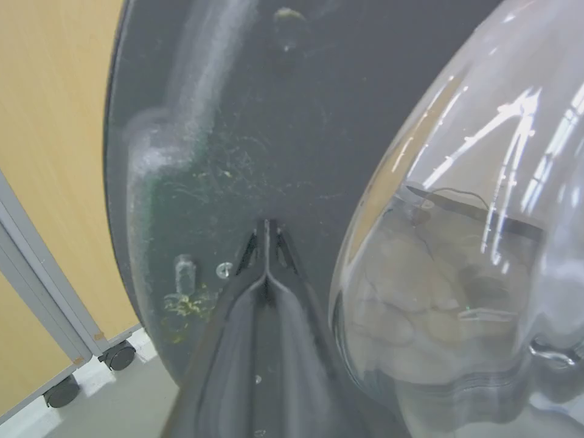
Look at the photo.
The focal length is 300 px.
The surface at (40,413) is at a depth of 51.3 cm.
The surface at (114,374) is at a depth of 59.2 cm.
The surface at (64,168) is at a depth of 36.6 cm.
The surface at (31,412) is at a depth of 50.9 cm.
